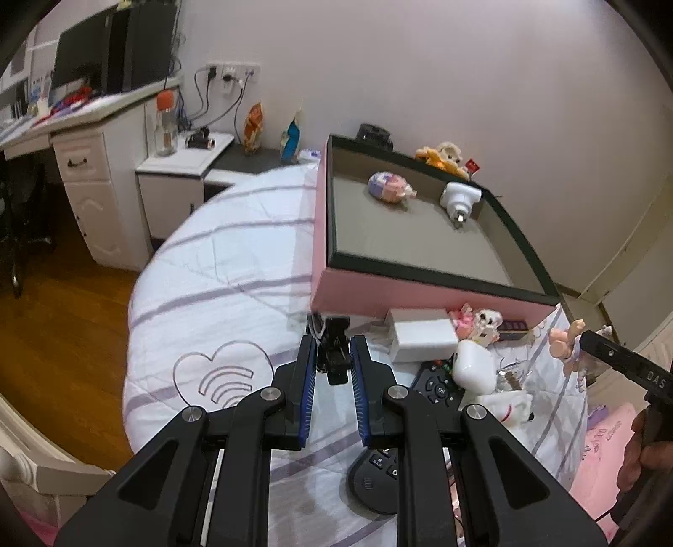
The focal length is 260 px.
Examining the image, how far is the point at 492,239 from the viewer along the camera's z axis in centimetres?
34.6

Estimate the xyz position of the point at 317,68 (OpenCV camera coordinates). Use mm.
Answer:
(-51, -841, 798)

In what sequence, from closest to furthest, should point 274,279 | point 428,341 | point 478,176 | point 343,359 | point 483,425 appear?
point 483,425
point 343,359
point 428,341
point 274,279
point 478,176

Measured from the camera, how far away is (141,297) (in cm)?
16.2

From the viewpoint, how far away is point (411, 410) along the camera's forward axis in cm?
6.6

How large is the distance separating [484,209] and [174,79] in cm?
122.1

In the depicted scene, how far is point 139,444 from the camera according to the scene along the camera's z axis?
10.1 cm

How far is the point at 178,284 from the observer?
17.3cm

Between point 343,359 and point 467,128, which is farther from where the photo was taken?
point 467,128

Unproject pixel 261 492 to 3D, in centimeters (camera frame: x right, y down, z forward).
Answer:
(-1.5, 4.7, 4.1)

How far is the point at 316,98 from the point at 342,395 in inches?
43.75

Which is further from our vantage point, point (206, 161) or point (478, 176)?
point (478, 176)

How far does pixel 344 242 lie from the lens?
0.25 m

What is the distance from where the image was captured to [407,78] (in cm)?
81.2

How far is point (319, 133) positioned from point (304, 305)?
105.6 cm

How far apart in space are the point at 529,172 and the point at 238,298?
5.275 ft

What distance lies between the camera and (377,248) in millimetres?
259

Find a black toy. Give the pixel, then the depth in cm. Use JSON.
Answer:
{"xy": [332, 349], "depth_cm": 11.4}
